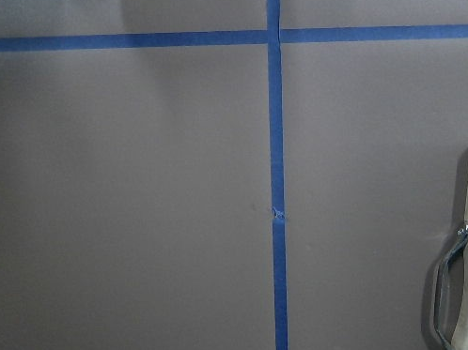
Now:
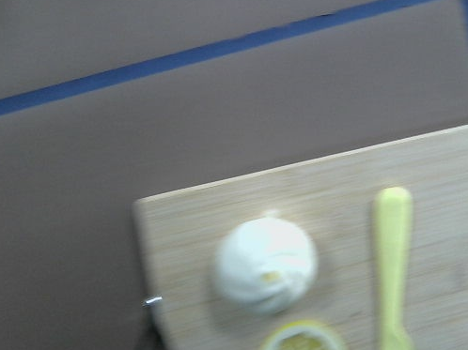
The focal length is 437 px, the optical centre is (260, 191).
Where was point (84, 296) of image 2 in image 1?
[404, 209]
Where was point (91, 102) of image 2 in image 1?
[459, 50]
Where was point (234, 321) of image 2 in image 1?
out of view
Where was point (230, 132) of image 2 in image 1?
out of view
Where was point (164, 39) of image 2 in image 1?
out of view
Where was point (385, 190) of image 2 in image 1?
out of view
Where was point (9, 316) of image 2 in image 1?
[342, 209]
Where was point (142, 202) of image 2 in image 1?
out of view
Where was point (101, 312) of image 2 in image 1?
[414, 226]
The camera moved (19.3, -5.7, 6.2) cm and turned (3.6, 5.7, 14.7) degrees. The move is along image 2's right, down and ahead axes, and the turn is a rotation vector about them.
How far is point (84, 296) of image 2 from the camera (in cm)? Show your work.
In image 1: (404, 209)
Lens distortion: small
With the camera's turn undone = (404, 209) rotated by (-3.6, -5.7, -14.7) degrees = (361, 205)
Shift in x = 361 − 84 = 277 px
Pixels from centre = 361 − 260 = 101 px
Depth = (focal length × move right − pixels from centre × move ahead) / shift = (437 × 19.3 − 101 × 6.2) / 277 = (8434.1 − 626.2) / 277 = 7807.9 / 277 = 28.2 cm
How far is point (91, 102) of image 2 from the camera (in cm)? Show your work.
In image 1: (459, 50)
Lens distortion: small
With the camera's turn undone = (459, 50) rotated by (-3.6, -5.7, -14.7) degrees = (370, 46)
Shift in x = 370 − 91 = 279 px
Pixels from centre = 370 − 260 = 110 px
Depth = (focal length × move right − pixels from centre × move ahead) / shift = (437 × 19.3 − 110 × 6.2) / 279 = (8434.1 − 682) / 279 = 7752.1 / 279 = 27.8 cm
